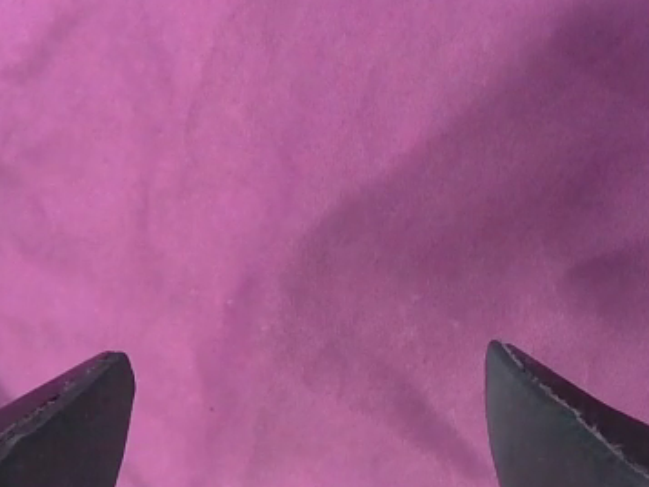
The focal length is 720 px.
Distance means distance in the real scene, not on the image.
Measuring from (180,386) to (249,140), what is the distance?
8.2 cm

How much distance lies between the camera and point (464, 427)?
0.188 meters

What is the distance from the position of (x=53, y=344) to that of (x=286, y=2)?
0.137 metres

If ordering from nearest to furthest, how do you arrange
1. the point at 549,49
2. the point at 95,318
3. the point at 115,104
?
the point at 549,49 < the point at 115,104 < the point at 95,318

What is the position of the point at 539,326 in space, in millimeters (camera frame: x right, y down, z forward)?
(52, 20, 173)

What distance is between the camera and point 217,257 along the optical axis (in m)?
0.203

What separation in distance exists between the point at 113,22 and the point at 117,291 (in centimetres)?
7.9

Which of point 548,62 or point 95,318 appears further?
point 95,318

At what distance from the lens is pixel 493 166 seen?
0.550 ft

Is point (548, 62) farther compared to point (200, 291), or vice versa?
point (200, 291)

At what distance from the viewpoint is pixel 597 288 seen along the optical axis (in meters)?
0.166

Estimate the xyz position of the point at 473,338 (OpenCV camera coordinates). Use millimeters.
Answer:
(38, 24, 181)

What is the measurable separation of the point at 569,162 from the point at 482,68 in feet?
0.095

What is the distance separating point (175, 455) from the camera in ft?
0.756

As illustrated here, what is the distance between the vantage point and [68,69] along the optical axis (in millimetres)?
205

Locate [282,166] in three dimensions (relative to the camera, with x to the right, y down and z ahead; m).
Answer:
(-0.011, -0.020, 0.188)

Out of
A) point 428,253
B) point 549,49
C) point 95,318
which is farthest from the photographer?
point 95,318

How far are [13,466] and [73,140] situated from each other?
0.136 metres

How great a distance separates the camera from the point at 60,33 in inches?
7.97

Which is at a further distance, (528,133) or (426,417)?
(426,417)

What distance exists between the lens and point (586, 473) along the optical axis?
0.089 meters

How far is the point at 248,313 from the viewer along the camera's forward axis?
0.205 meters
